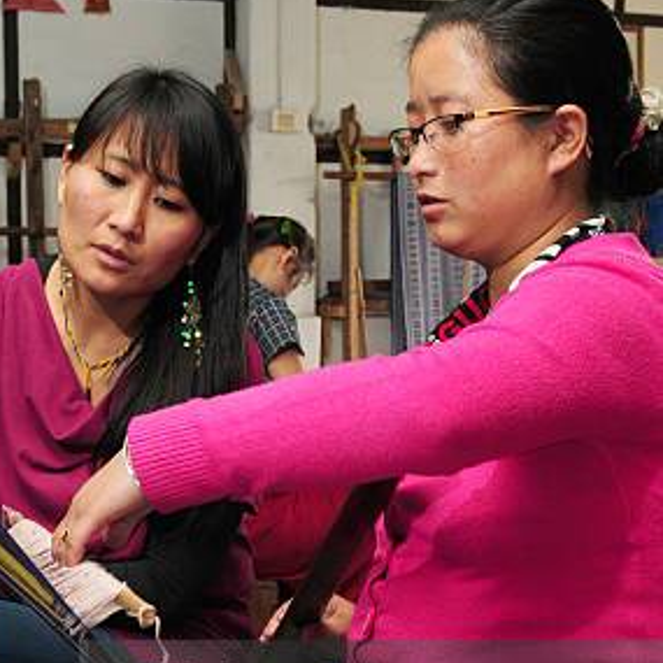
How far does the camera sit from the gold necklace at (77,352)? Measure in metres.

2.19

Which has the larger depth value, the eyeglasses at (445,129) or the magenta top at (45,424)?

magenta top

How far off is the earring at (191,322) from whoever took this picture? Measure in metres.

2.18

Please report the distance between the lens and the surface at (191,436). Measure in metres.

1.68

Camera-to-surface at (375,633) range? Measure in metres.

1.84

